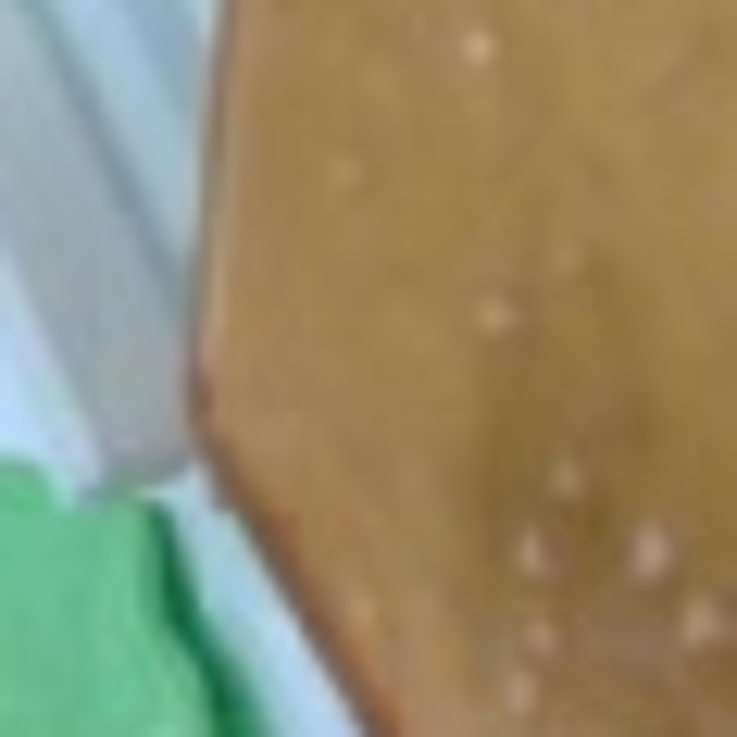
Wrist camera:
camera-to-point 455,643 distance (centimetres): 8.8
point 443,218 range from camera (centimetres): 8.2
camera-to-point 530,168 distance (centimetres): 7.5
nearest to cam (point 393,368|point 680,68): point 680,68
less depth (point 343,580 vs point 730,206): point 730,206
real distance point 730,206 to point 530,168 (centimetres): 1.2
